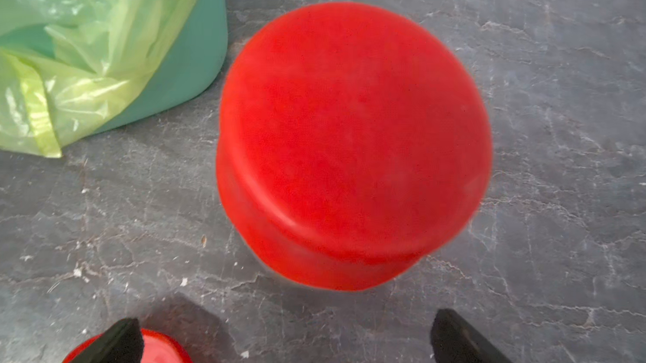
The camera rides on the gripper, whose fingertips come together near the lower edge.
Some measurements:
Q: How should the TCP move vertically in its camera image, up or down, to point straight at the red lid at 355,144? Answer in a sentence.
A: That's a move up.
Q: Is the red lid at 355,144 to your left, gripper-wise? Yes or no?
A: no
